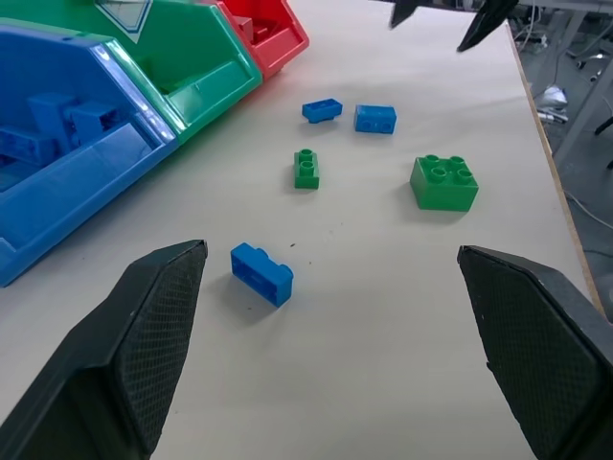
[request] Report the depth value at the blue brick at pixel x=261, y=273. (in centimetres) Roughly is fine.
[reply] approx. 16 cm
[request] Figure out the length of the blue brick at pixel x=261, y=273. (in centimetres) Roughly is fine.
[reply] approx. 3 cm
